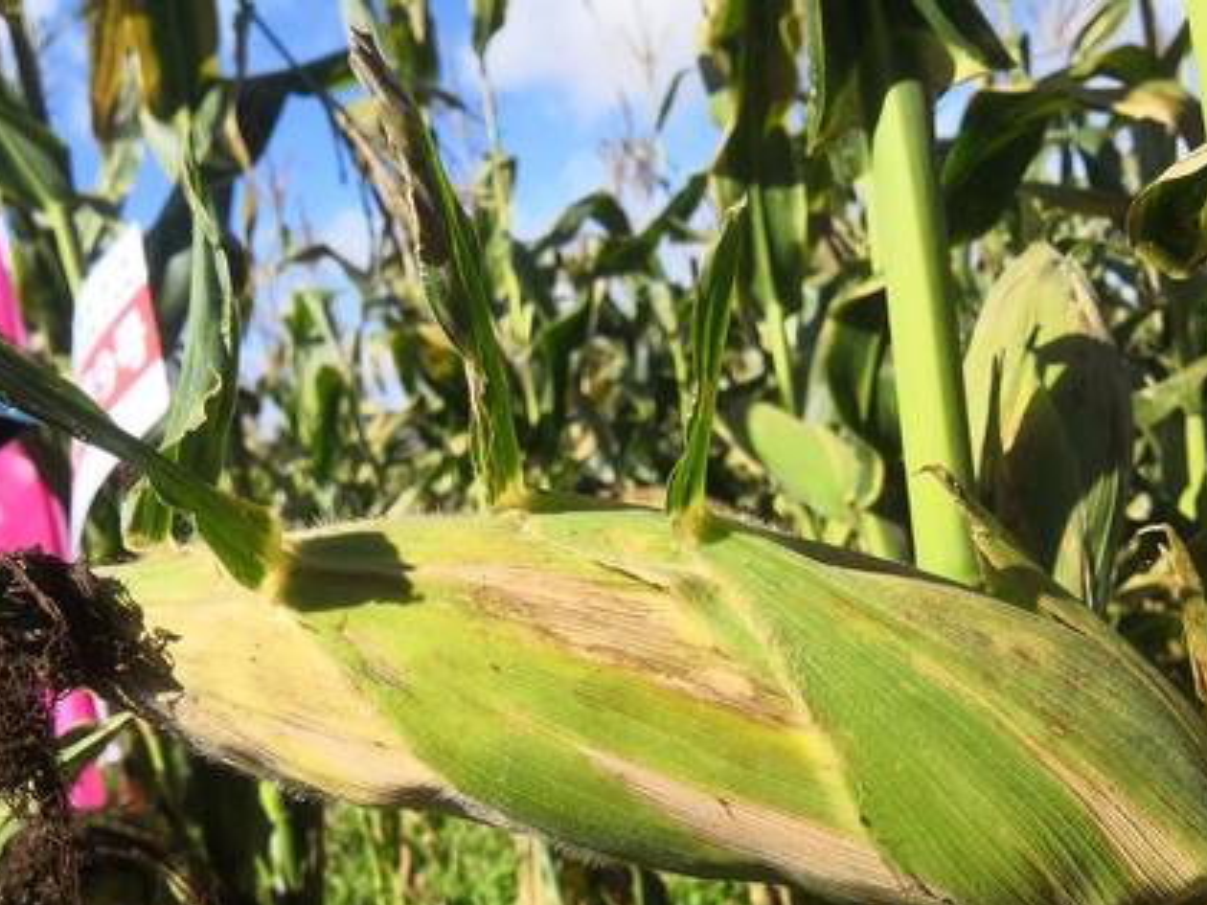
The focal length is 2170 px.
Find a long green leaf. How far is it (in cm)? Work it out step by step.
Pixel: (449, 271)
Edge pixels: (369, 35), (518, 495)
Apparent size = √((518 - 369)² + (495 - 35)²) = 484 px
Real size ≈ 10.1 cm
Depth = focal length × real size / apparent size = 2170 × 10.1 / 484 = 45.3 cm
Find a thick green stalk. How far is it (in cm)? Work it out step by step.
Pixel: (921, 328)
Edge pixels: (898, 81), (949, 576)
Apparent size = √((949 - 898)² + (576 - 81)²) = 498 px
Real size ≈ 13.2 cm
Depth = focal length × real size / apparent size = 2170 × 13.2 / 498 = 57.5 cm
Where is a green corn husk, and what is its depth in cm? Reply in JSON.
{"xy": [811, 777], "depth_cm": 44.9}
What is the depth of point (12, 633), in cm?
46.2
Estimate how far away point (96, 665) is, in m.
0.462
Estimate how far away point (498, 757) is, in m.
0.443
